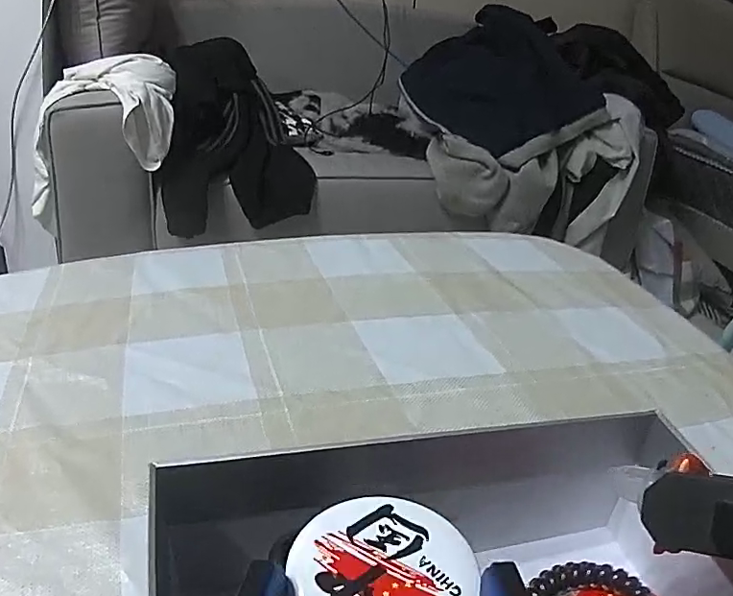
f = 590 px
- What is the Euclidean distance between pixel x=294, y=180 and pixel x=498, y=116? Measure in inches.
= 18.4
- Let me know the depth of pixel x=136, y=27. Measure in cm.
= 119.7
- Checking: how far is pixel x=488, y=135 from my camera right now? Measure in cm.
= 120.1
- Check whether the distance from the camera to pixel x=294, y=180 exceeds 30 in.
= yes
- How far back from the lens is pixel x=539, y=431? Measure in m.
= 0.190
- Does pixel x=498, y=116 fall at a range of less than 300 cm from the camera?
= yes
